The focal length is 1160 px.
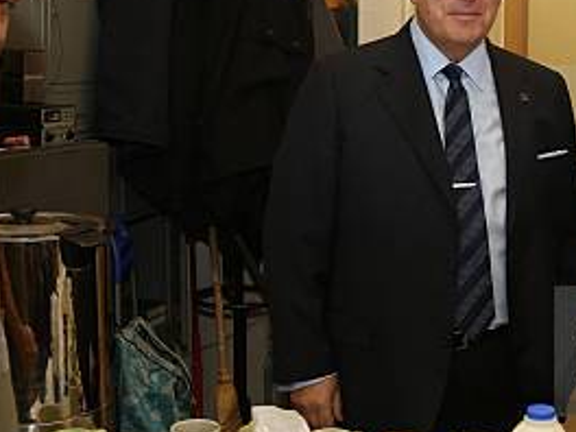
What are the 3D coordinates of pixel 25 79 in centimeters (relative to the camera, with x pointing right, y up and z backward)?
(-69, 36, -319)

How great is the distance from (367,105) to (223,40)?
4.12 ft

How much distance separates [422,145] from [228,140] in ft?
4.15

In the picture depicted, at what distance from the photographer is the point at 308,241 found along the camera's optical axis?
7.14 ft

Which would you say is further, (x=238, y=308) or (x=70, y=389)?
(x=238, y=308)

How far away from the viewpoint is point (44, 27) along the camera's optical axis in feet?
10.7

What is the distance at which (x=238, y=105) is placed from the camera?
334 centimetres

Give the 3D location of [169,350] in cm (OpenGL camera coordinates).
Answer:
(-34, -39, -343)

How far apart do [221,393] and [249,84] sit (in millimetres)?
880

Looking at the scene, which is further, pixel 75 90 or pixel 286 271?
pixel 75 90

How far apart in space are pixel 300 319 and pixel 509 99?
0.58 meters

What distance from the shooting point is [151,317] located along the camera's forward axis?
12.4ft

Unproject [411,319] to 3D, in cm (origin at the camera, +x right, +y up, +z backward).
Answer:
(22, -19, -212)

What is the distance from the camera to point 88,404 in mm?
2513

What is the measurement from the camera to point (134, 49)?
340cm

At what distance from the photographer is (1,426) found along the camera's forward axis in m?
1.12

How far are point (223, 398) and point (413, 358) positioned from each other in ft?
4.32

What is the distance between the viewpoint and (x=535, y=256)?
216 centimetres

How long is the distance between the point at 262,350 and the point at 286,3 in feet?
4.34

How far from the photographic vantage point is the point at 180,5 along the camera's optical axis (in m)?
3.42

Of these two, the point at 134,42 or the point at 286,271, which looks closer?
the point at 286,271
